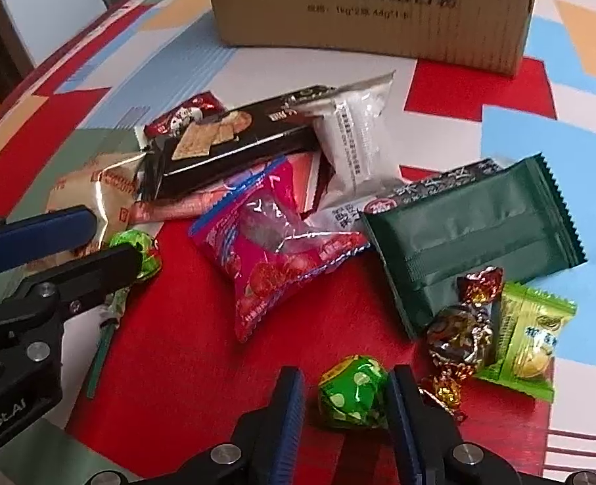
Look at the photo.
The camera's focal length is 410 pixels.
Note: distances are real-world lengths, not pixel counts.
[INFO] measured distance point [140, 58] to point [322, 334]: 32.7 cm
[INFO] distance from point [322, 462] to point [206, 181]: 13.6 cm
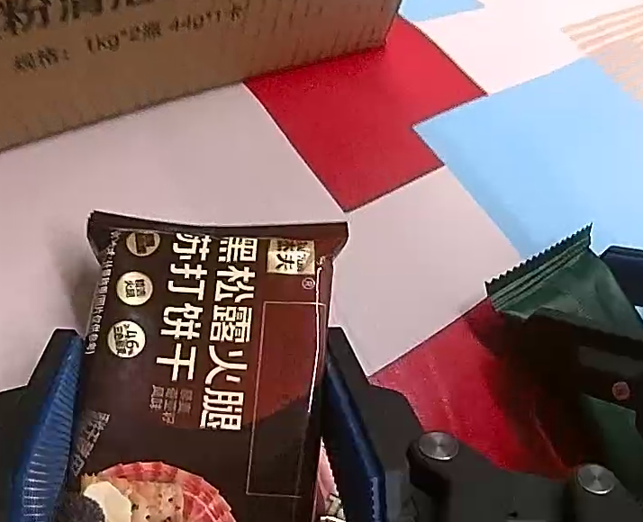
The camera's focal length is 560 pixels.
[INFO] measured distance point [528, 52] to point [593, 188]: 8.5 cm
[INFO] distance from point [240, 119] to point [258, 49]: 2.5 cm
